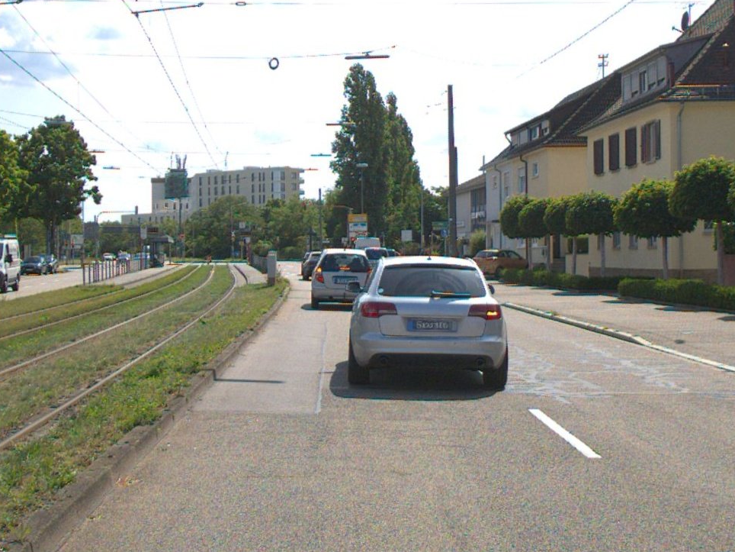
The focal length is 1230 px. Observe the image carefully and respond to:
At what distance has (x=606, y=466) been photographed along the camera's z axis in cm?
896

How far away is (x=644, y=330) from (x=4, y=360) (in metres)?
11.9

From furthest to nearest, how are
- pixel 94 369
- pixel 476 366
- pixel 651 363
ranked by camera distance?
pixel 651 363 > pixel 94 369 > pixel 476 366

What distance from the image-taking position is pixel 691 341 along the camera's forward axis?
20.9 m

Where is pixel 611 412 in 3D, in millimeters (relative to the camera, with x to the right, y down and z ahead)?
(2392, 1269, 12070)

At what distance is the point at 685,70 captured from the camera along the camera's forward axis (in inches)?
1808

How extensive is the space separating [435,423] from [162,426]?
253 cm

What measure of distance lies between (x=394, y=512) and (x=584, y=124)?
168 ft

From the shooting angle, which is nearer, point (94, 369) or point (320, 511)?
point (320, 511)

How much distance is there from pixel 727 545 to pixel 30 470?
4.58 meters

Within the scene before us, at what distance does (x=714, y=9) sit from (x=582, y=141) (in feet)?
45.1

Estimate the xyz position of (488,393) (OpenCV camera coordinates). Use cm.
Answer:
(134, 123, 1361)

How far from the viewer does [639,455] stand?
377 inches

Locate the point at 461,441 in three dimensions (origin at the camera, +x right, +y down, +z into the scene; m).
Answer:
(0.78, 1.30, 10.15)

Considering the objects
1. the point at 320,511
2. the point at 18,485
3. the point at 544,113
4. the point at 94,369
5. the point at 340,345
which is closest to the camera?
the point at 320,511

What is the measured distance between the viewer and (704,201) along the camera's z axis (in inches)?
1280

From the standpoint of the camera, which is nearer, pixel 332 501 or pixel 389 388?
pixel 332 501

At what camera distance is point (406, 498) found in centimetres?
768

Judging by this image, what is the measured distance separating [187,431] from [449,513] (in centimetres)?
376

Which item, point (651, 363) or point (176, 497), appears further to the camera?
point (651, 363)

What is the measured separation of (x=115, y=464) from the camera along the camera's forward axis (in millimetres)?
8078

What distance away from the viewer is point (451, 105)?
237ft

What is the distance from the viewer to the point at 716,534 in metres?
6.88
